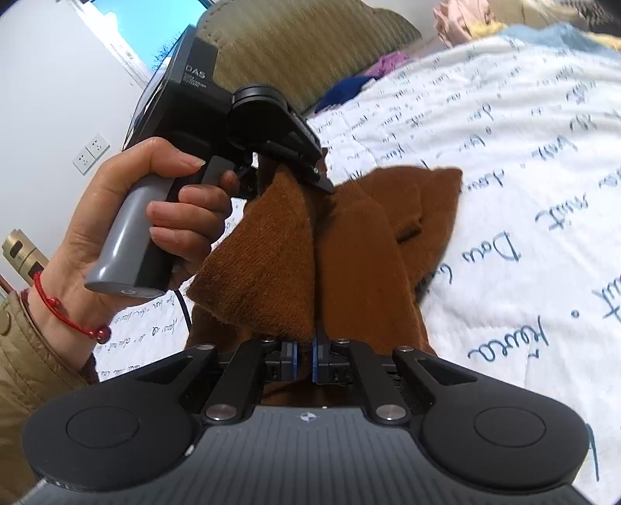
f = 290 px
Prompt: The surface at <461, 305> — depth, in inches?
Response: approx. 5.5 inches

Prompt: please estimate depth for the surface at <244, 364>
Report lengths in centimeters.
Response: approx. 7.9 centimeters

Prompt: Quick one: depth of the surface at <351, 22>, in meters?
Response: approx. 1.264 meters

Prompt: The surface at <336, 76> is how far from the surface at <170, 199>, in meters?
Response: approx. 1.511 meters

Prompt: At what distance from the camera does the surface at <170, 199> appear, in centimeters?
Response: approx. 14.3 centimeters

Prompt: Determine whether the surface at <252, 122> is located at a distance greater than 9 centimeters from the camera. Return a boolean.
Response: true

